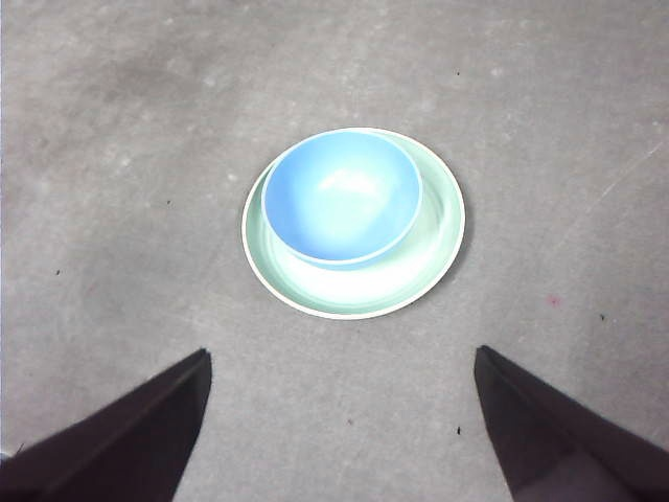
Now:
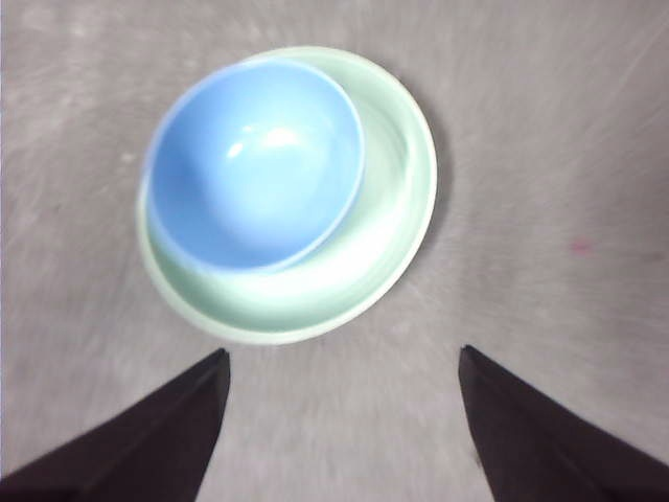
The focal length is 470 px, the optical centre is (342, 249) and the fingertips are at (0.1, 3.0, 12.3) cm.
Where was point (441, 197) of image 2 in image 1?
[462, 249]
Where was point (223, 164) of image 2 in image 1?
[313, 192]
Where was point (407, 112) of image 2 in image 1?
[449, 186]
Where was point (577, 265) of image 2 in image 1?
[548, 312]
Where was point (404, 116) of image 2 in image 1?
[446, 189]
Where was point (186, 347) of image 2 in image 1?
[253, 318]
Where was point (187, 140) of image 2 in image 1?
[294, 171]
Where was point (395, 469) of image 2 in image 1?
[398, 426]
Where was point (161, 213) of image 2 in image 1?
[268, 214]
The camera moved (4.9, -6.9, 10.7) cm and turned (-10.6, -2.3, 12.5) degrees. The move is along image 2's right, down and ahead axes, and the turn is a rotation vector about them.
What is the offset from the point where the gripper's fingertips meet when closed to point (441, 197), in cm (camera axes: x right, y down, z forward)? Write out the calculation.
Same point in image 1: (462, 249)
Lens distortion: small
With the camera's turn undone = (462, 249) rotated by (10.6, 2.3, -12.5) degrees = (473, 132)
Shift in y = 132 - 197 = -65 px
Pixels from centre = 132 - 249 = -117 px
Depth = (focal length · move down - pixels from centre · move ahead) / shift = (470 · (-6.9) - (-117) · 10.7) / (-65) = (-3243 - (-1251.9)) / (-65) = -1991.1 / (-65) = 30.6 cm
Right of the camera = (x - centre x) · depth / focal length = (441 - 342) · 30.6 / 470 = 6.4 cm
Down from the camera = (y - centre y) · depth / focal length = (197 - 249) · 30.6 / 470 = -3.4 cm
From the fingertips = (right, down, depth) - fingertips = (6.4, -3.4, 30.6) - (0.1, 3.0, 12.3) = (6.3, -6.4, 18.3) cm
Would closing now pinch that exact spot? no
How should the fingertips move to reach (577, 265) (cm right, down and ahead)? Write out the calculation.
Same point in image 1: (548, 312)
Lens distortion: small
With the camera's turn undone = (548, 312) rotated by (10.6, 2.3, -12.5) degrees = (571, 177)
Shift in y = 177 - 265 = -88 px
Pixels from centre = 177 - 249 = -72 px
Depth = (focal length · move down - pixels from centre · move ahead) / shift = (470 · (-6.9) - (-72) · 10.7) / (-88) = (-3243 - (-770.4)) / (-88) = -2472.6 / (-88) = 28.1 cm
Right of the camera ≈ 13.9 cm
Down from the camera ≈ 0.9 cm
From the fingertips = (right, down, depth) - fingertips = (13.9, 0.9, 28.1) - (0.1, 3.0, 12.3) = (13.8, -2.1, 15.8) cm
Would closing now pinch that exact spot? no
